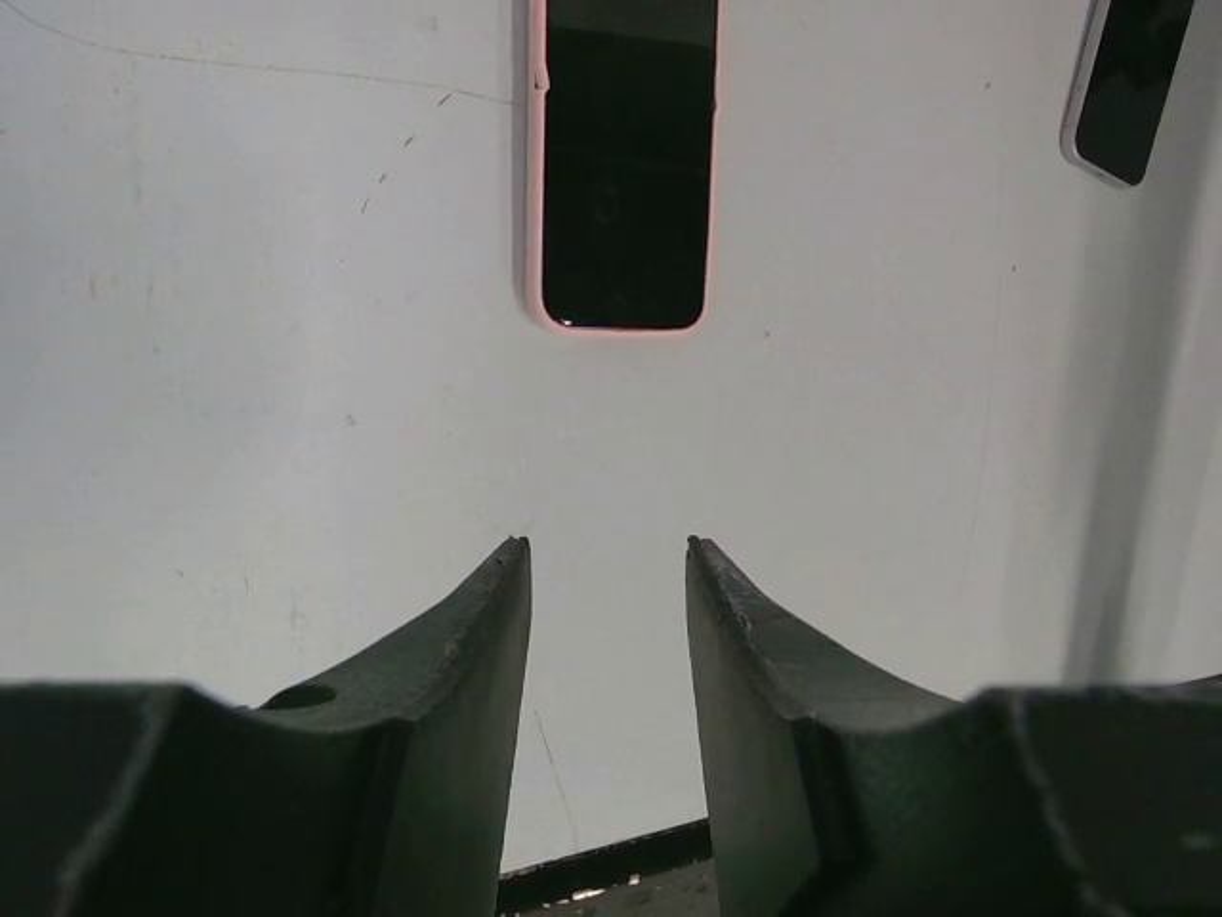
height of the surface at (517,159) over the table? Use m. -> 0.000
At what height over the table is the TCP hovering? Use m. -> 0.141
